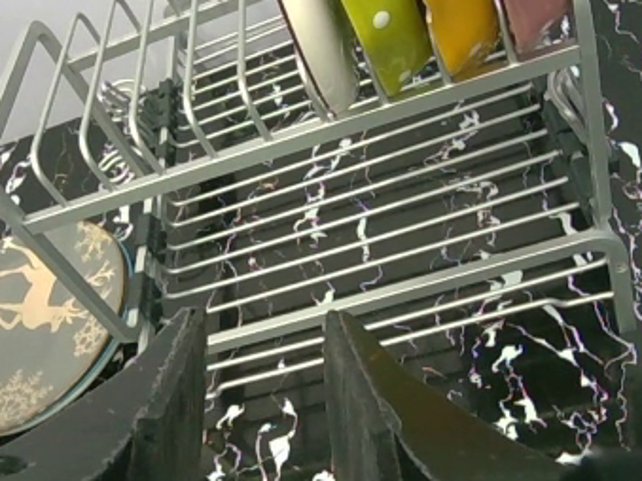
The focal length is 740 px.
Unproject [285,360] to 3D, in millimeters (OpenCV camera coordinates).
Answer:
(-26, 85, 528)

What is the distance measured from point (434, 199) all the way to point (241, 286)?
0.539ft

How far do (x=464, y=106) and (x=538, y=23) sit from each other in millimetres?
322

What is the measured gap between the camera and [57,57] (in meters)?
0.480

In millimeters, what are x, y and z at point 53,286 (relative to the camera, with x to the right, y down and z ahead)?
(-234, 41, 635)

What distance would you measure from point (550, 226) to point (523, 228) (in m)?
0.018

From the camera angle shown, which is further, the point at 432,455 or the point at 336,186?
the point at 336,186

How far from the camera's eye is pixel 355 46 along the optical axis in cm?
30.6

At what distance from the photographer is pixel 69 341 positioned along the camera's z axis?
1.929 ft

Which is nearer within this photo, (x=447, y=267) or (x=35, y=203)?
(x=447, y=267)

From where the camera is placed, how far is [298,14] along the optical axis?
275 millimetres

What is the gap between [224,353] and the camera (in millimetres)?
545

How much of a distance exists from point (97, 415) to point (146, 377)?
0.049 ft

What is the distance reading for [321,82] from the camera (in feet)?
1.006

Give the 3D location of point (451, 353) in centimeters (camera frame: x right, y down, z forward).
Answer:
(8.4, 7.3, 48.8)

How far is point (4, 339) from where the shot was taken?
61.8cm

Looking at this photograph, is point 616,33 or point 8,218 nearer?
point 8,218

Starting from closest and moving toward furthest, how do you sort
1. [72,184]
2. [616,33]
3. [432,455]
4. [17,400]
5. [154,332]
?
[432,455]
[154,332]
[17,400]
[616,33]
[72,184]

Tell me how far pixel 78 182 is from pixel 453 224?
402mm

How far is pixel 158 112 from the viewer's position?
0.699 meters

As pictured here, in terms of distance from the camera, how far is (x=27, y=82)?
78.8 cm

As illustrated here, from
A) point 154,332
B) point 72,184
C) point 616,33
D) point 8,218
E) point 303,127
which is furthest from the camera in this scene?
point 72,184

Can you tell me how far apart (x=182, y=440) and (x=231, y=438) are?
0.411 metres
